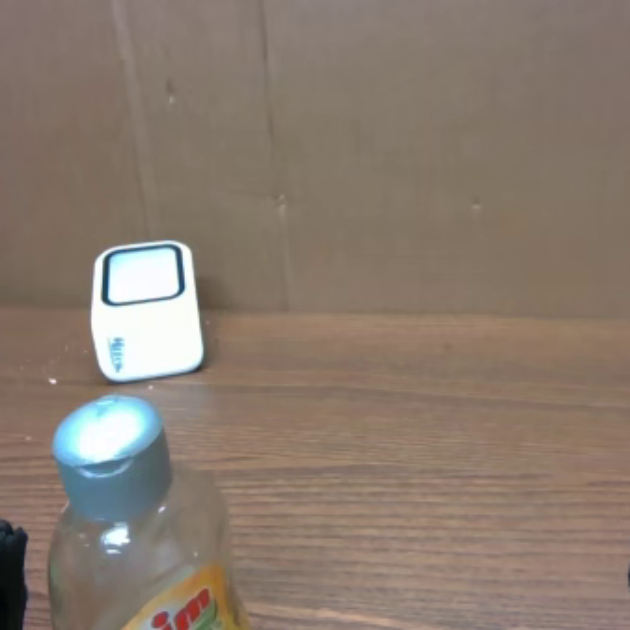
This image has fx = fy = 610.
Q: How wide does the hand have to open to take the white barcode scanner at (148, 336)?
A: About 8.6cm
